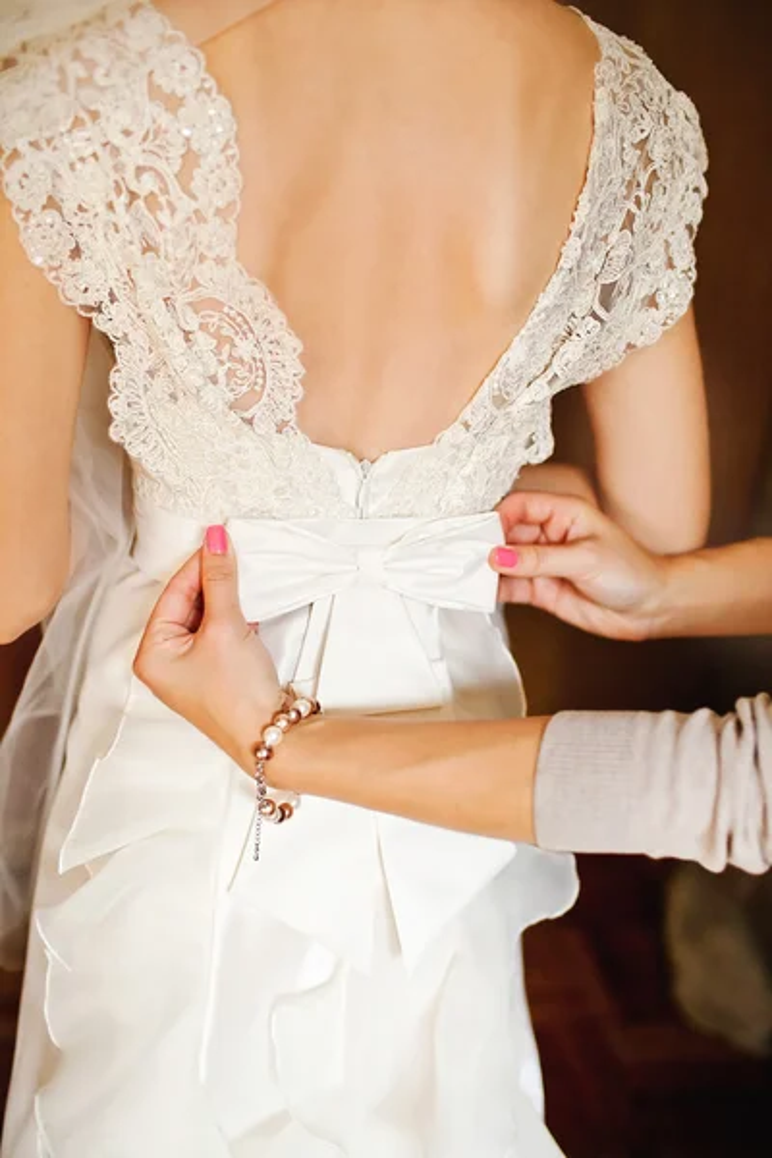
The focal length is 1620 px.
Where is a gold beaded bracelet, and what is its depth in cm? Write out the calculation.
Position in the image: (267, 753)
Opposite edges: (255, 859), (292, 697)
Size in pixels = sqrt((292 - 255)**2 + (859 - 697)**2) = 166 px
Real size ~ 10.6 cm
Depth = focal length * real size / size in pixels = 1620 * 10.6 / 166 = 103.4 cm
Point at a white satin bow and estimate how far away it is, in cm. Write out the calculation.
Position in the image: (367, 662)
Opposite edges: (352, 520), (367, 967)
Size in pixels = sqrt((367 - 352)**2 + (967 - 520)**2) = 447 px
Real size ~ 29.7 cm
Depth = focal length * real size / size in pixels = 1620 * 29.7 / 447 = 107.6 cm
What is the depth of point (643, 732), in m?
0.971
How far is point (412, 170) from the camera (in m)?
0.985
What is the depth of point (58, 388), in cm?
98.9
